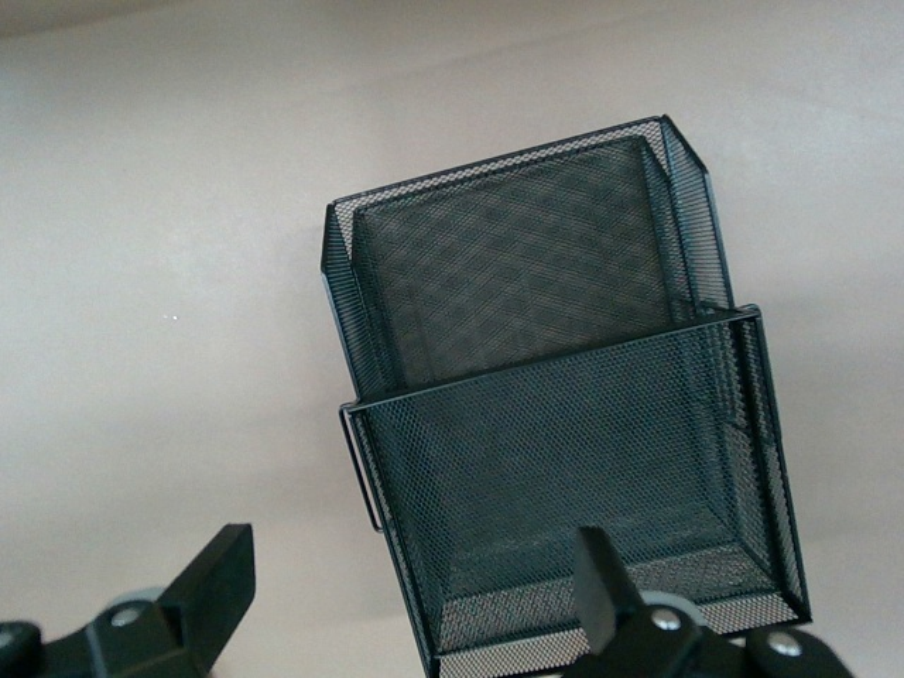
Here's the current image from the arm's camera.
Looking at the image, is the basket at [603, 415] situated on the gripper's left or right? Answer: It's right for the basket at [603, 415].
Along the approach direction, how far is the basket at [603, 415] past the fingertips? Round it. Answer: Looks like 12in.
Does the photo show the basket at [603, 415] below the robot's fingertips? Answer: No.
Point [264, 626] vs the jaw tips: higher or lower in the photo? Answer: In the photo, point [264, 626] appears lower than the jaw tips.
